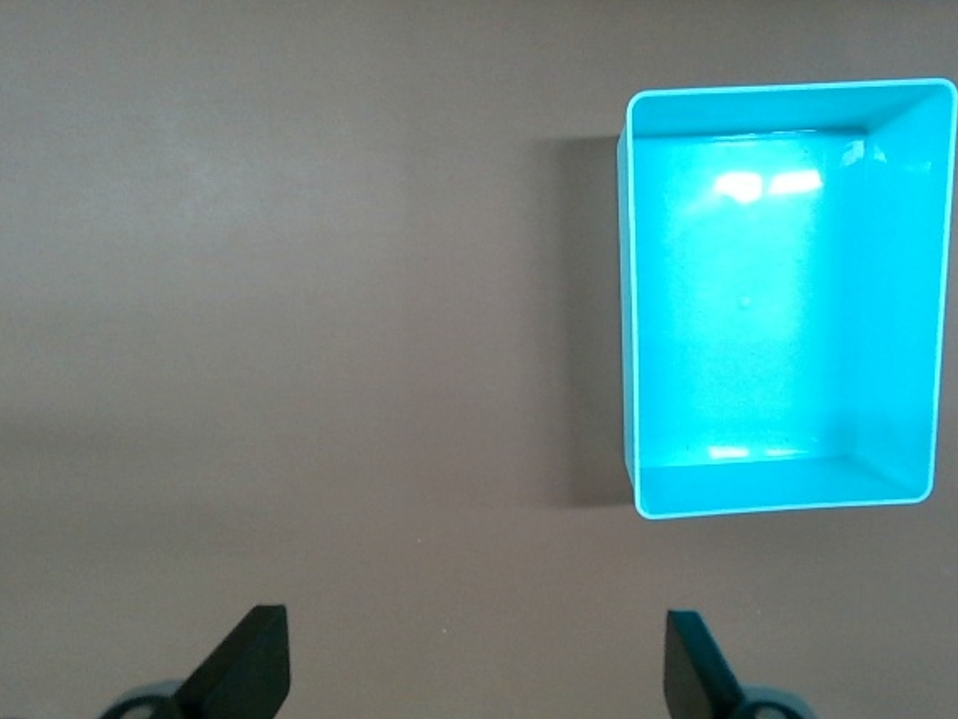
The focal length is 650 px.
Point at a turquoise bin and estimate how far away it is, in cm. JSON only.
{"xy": [785, 210], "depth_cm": 57.8}
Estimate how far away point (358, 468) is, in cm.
60.7
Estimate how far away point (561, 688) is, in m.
0.653
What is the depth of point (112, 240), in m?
0.564
